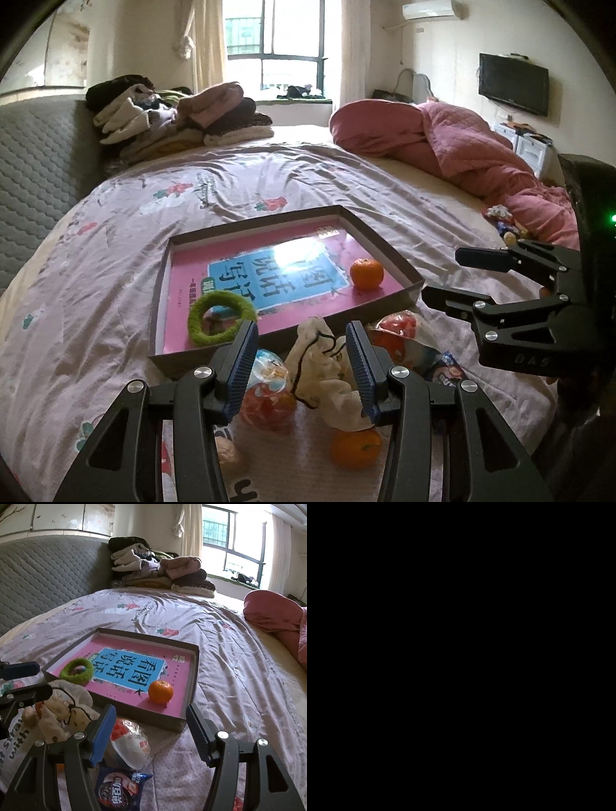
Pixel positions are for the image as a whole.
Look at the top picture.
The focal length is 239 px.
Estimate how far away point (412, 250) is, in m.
0.354
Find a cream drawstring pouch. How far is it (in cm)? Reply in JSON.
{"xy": [322, 362], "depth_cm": 13.3}
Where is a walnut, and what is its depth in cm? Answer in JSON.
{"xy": [226, 455], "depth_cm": 12.0}
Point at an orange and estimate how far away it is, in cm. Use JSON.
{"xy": [367, 273], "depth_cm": 26.6}
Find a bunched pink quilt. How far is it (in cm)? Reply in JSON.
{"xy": [461, 146], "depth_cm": 55.4}
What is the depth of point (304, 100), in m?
2.416
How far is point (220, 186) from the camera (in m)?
0.552
